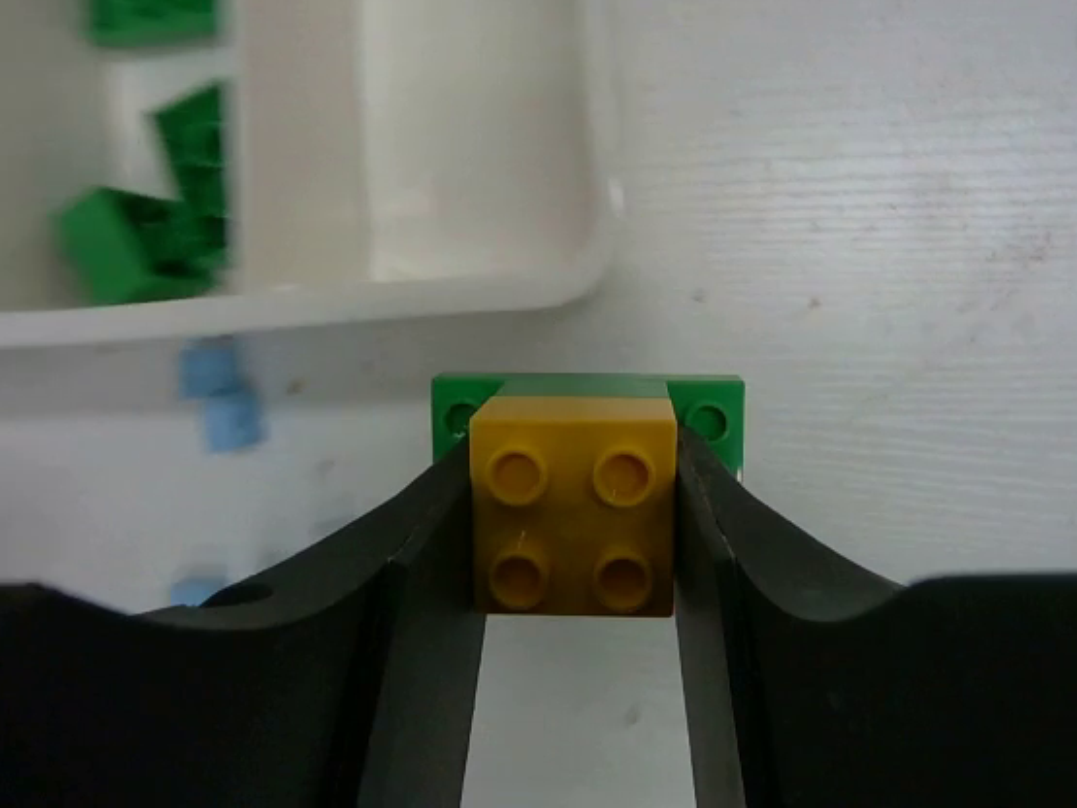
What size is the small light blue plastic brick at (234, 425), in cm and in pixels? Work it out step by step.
Actual span ≈ 1.8 cm
Endpoints: (226, 393), (240, 449)
Span in the image = √((240 − 226)² + (449 − 393)²) = 58 px
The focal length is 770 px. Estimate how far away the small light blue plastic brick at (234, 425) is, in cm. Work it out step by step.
Distance from the camera = focal length × actual span / span in the image = 770 × 1.8 / 58 = 23.9 cm
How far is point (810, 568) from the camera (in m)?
0.080
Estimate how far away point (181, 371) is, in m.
0.245
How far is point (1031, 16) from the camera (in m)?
0.210
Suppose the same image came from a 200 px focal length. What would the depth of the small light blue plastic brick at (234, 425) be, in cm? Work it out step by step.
Distance from the camera = focal length × actual span / span in the image = 200 × 1.8 / 58 = 6.2 cm
